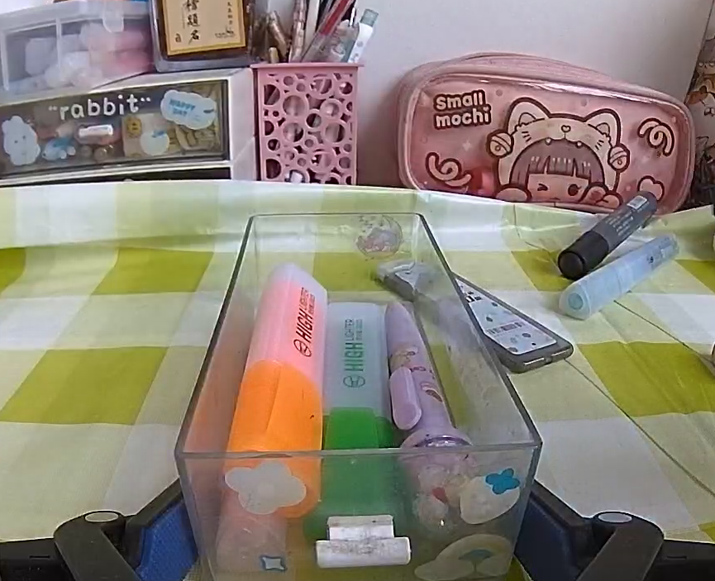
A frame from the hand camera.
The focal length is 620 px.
pixel of the green highlighter	x=358, y=400
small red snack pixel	not in frame
pixel of the orange highlighter	x=283, y=383
